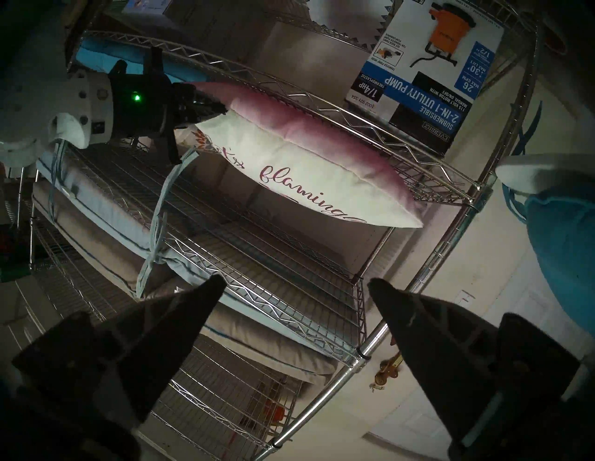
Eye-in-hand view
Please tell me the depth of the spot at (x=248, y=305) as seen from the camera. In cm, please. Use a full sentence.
The depth of the spot at (x=248, y=305) is 49.9 cm.

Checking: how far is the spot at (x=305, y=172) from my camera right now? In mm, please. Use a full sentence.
The range from the camera to the spot at (x=305, y=172) is 378 mm.

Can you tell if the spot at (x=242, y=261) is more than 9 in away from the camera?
Yes

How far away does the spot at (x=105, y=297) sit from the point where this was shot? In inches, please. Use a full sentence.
Relative to the camera, the spot at (x=105, y=297) sits at a depth of 26.2 in.

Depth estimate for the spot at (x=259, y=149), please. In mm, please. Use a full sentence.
The estimated depth of the spot at (x=259, y=149) from the camera is 366 mm.

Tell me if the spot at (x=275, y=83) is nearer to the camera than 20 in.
Yes

